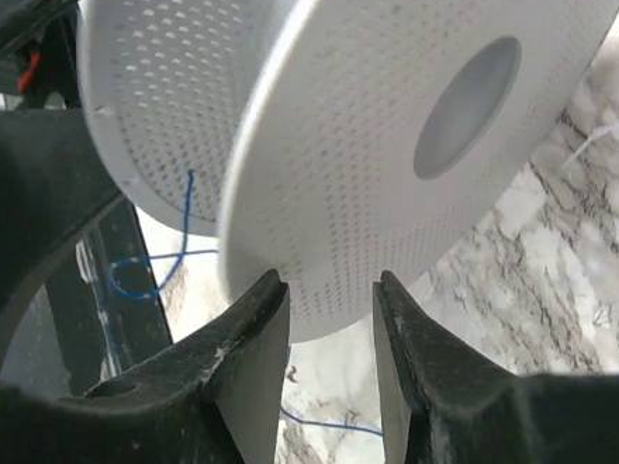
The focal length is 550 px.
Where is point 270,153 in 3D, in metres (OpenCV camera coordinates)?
(-0.008, -0.017, 0.118)

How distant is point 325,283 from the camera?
17.1cm

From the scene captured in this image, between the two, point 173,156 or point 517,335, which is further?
point 517,335

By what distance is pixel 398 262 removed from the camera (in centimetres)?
20.1

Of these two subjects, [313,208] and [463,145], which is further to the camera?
[463,145]

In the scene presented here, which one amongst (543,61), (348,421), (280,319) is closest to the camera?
(280,319)

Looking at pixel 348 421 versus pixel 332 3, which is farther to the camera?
pixel 348 421

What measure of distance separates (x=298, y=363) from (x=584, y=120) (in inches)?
8.39

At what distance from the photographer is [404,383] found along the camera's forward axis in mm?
76

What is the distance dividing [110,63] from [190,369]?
9.8cm

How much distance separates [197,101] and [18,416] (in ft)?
0.48

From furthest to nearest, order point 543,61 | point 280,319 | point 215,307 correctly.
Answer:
point 215,307 → point 543,61 → point 280,319

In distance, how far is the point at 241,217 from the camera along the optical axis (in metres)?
0.12

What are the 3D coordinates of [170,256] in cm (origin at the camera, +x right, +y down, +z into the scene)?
(-9.8, 1.7, 40.1)

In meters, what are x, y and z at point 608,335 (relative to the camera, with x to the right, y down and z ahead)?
(0.138, 0.048, 0.245)

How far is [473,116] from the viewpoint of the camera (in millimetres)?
173

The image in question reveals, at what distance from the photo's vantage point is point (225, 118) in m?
0.19

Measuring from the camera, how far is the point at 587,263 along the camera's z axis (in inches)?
9.83

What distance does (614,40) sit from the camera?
0.24 m

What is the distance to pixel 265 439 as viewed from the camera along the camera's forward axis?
0.11 meters

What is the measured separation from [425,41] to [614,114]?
162 mm

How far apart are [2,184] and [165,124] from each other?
61mm

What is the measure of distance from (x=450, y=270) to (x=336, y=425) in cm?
11.8
